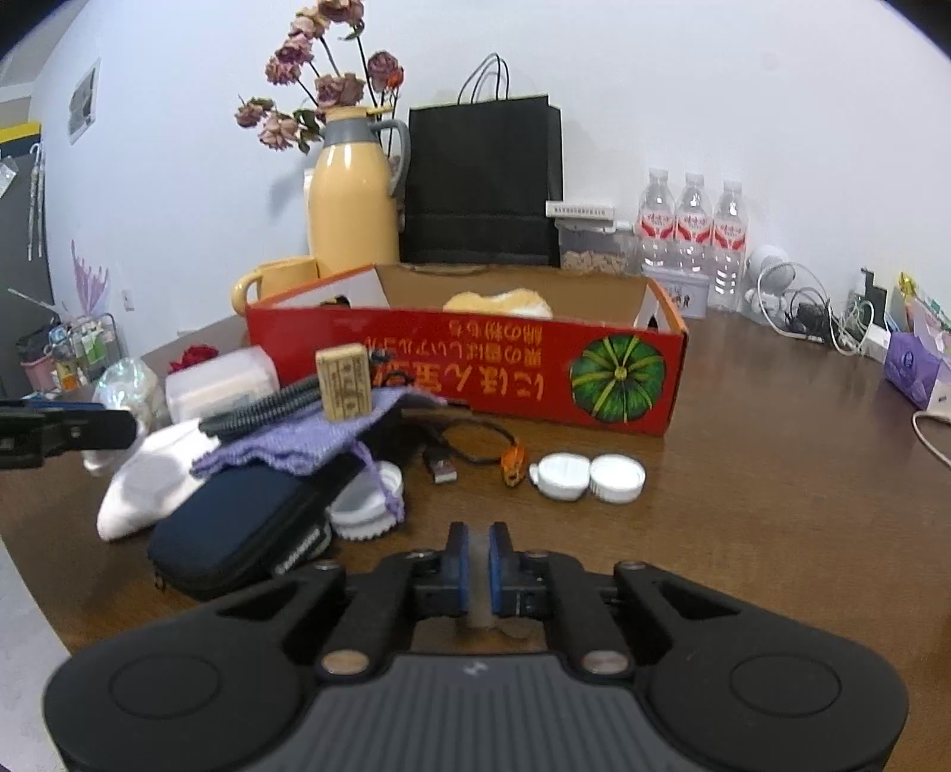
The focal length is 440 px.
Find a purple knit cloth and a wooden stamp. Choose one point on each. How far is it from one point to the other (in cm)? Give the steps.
Purple knit cloth: at (309, 443), depth: about 16.9 cm
Wooden stamp: at (343, 383), depth: about 18.9 cm
Offset in the image plane: about 2.7 cm
Depth offset = 18.9 - 16.9 = 2.0 cm
Distance = sqrt(offset in the image plane^2 + depth offset^2) = sqrt(2.7^2 + 2.0^2) = 3.4 cm
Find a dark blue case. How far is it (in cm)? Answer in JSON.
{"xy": [238, 535], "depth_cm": 14.2}
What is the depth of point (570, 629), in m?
0.066
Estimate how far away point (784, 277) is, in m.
0.547
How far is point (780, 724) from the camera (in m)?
0.035
